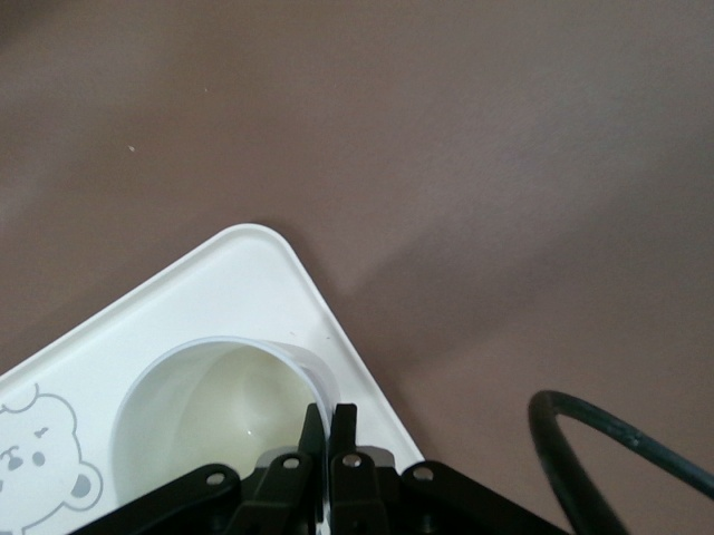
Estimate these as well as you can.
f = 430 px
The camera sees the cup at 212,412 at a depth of 21 cm.
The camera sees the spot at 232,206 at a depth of 29 cm.
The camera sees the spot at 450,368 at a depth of 27 cm.
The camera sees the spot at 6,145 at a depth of 30 cm.
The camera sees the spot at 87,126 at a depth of 30 cm.
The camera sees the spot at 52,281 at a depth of 29 cm.
